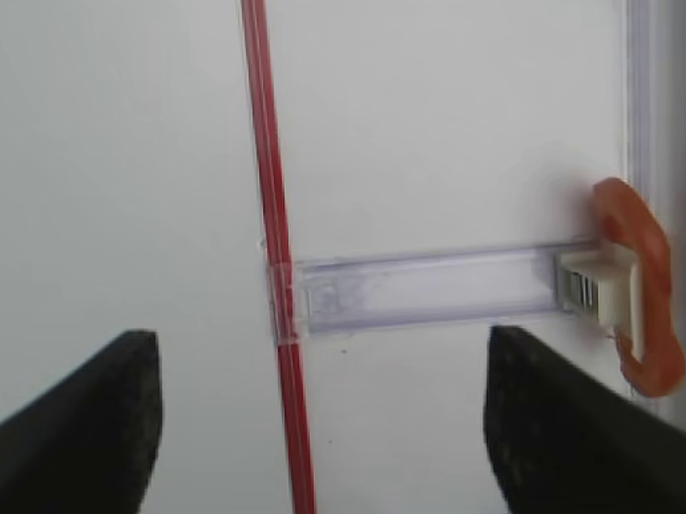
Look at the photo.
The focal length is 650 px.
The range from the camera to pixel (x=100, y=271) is 30 centimetres.
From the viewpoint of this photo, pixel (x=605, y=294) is 26 centimetres away.
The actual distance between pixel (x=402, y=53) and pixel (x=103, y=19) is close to 13 centimetres.
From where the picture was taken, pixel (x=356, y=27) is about 28 centimetres away.
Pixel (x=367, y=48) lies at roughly 28 centimetres from the camera.
